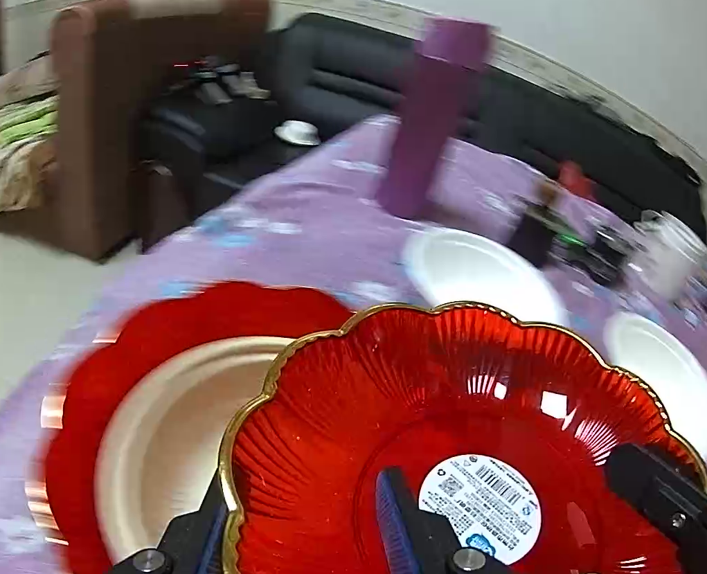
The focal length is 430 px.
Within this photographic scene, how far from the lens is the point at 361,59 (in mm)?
1426

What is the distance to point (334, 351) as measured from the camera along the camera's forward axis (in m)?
0.142

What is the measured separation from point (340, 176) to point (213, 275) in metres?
0.231

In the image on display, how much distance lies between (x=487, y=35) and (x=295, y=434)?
0.376m

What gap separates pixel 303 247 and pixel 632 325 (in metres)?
0.303

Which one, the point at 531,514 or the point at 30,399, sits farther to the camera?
the point at 30,399

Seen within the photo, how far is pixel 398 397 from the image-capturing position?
0.496ft

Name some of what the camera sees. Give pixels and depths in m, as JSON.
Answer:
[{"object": "cream bowl", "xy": [168, 434], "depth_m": 0.162}, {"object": "red scalloped plate", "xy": [452, 413], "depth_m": 0.157}]

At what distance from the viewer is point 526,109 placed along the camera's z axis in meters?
1.352

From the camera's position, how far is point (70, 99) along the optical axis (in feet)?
3.093

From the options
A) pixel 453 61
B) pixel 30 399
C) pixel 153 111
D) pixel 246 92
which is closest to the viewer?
pixel 30 399

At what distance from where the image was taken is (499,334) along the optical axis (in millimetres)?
167

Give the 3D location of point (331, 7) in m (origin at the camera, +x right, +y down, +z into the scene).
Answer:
(-0.058, -1.213, 1.539)

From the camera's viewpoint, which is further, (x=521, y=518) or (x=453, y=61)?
(x=453, y=61)

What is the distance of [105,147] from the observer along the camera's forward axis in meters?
1.095

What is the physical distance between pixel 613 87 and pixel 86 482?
1942 millimetres

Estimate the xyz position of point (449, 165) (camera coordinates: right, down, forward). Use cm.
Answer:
(14.3, -18.4, 60.5)

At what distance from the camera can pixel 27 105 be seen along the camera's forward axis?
1.382 metres
